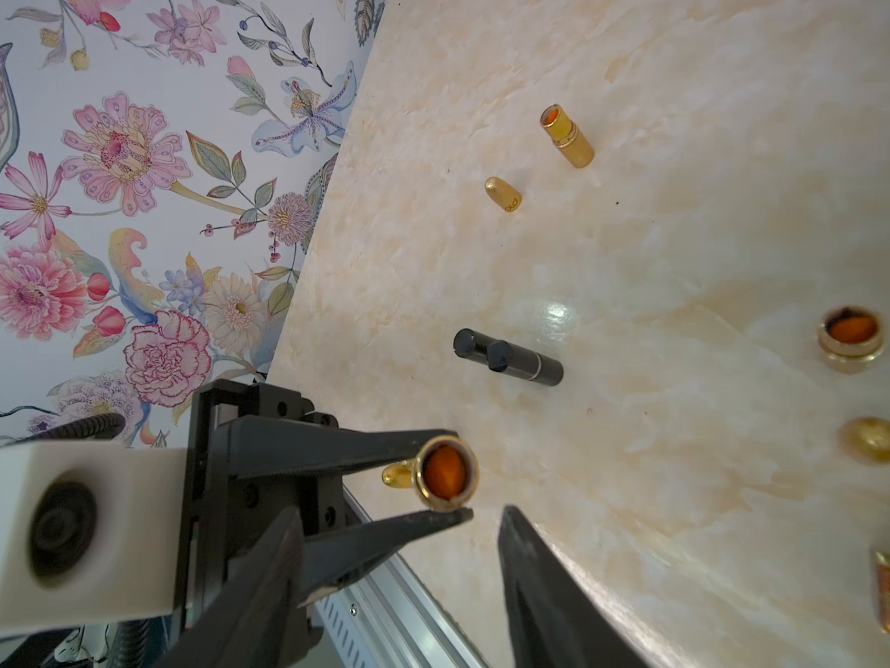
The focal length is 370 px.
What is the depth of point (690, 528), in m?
0.211
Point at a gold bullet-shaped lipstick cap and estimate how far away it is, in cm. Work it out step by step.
Location: (503, 193)
Opposite edges: (486, 180), (518, 206)
Apparent size = √((518 - 486)² + (206 - 180)²) = 41 px
True size ≈ 3.8 cm
Distance = focal length × true size / apparent size = 370 × 3.8 / 41 = 34.3 cm
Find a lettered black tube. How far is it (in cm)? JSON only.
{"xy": [510, 360], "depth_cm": 23.9}
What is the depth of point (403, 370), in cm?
41.7
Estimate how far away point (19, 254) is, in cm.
49.2
